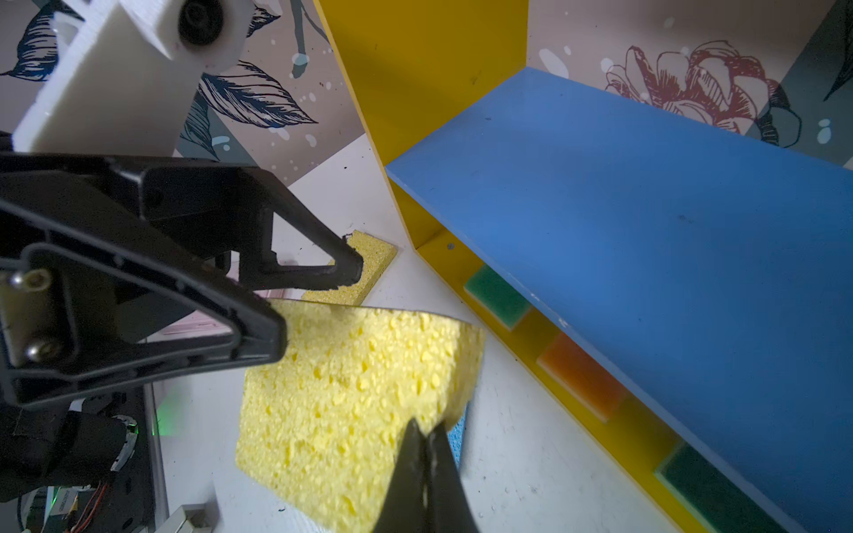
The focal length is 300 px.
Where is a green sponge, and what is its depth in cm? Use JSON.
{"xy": [487, 285], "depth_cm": 32.8}
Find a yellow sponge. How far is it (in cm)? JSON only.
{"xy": [371, 369], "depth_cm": 10.1}
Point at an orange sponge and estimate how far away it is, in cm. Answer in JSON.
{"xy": [570, 365], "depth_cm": 26.8}
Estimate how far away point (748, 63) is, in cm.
33.3
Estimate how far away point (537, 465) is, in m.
0.26
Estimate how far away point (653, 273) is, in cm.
18.1
